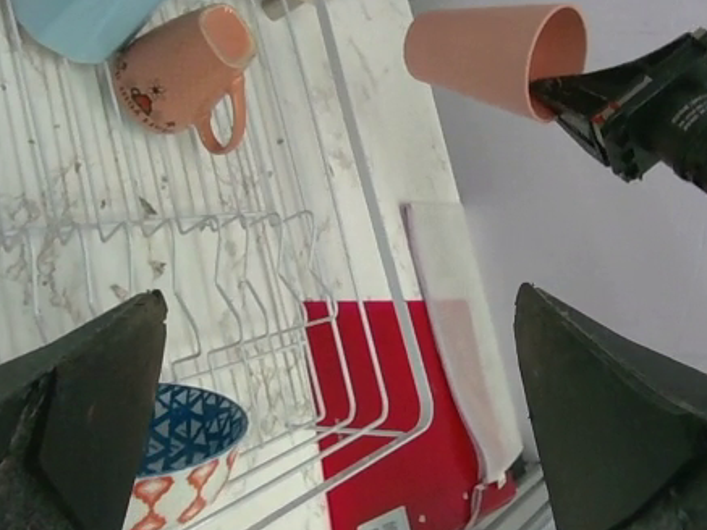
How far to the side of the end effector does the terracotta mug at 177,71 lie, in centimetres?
10.6 cm left.
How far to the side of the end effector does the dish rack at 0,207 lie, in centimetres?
20.4 cm left.
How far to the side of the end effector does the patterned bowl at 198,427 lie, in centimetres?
8.2 cm left.
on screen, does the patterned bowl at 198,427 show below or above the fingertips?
Below.
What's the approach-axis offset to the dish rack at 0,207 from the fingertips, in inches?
6.6 in.
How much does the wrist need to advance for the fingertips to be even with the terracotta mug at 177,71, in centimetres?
25.4 cm.
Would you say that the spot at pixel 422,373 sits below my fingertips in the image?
Yes.
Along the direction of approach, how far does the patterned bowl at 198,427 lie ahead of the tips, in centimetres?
6.1 cm.
